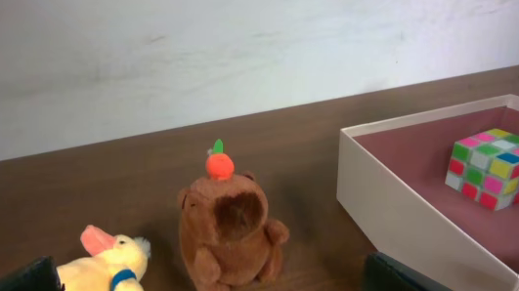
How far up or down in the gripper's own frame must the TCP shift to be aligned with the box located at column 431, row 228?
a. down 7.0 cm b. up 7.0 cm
a.
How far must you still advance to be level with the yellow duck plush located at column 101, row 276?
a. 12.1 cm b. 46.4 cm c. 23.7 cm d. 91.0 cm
a.
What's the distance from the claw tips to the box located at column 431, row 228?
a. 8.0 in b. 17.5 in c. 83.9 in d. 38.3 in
a.
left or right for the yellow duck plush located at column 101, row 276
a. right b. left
b.
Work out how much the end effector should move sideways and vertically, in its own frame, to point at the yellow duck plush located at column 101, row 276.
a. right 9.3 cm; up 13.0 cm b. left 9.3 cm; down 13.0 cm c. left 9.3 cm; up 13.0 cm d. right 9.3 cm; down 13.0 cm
b.
